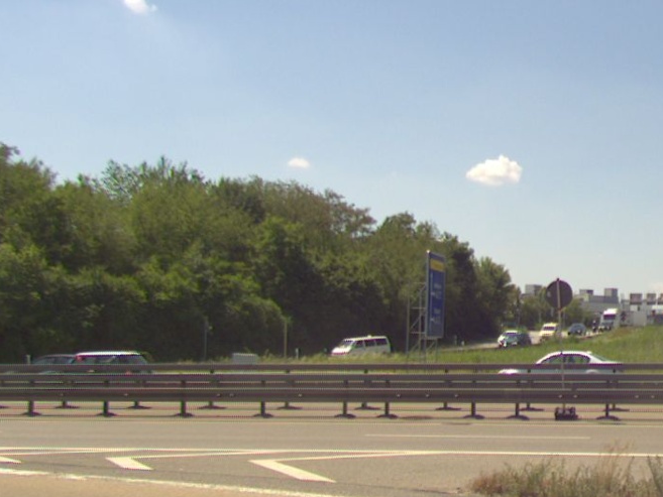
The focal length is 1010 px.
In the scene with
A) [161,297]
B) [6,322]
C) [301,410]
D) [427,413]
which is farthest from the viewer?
[161,297]

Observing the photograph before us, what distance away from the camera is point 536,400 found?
69.3 ft

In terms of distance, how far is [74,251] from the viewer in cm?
8150

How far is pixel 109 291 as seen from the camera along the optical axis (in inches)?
3017

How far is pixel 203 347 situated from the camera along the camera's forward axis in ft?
269

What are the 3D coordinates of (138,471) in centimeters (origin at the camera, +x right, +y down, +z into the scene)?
(-208, 245, 1194)

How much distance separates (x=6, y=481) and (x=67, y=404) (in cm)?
1709

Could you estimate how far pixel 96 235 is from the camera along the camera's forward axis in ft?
273

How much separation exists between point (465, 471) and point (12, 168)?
75.3m

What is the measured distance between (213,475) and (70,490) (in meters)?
1.36

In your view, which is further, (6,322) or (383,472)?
(6,322)

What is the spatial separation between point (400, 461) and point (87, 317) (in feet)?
217

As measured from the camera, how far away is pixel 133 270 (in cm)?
8425

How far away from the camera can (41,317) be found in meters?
76.0

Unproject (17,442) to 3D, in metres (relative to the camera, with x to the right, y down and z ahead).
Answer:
(-4.77, 3.01, 17.20)

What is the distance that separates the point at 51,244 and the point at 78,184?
5678 mm

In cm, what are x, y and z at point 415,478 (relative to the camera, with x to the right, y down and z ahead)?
(84, 224, 1004)

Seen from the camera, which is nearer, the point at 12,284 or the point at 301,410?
the point at 301,410

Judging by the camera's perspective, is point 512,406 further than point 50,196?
No

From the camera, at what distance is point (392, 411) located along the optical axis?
2368cm

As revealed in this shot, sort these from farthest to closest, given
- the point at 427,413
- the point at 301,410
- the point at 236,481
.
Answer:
the point at 301,410
the point at 427,413
the point at 236,481

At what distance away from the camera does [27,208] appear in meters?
81.9

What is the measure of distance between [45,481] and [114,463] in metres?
1.64
